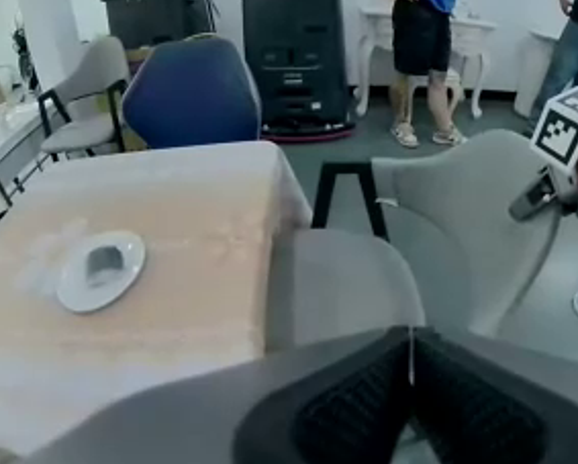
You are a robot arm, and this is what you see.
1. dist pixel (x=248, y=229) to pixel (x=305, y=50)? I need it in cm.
144.0 cm
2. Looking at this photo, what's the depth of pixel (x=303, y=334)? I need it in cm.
59.2 cm
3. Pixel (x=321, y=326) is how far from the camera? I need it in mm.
598 mm
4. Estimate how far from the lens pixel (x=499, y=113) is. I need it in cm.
197.2 cm
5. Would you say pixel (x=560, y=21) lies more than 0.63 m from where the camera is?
Yep
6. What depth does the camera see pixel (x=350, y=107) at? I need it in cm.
200.9 cm
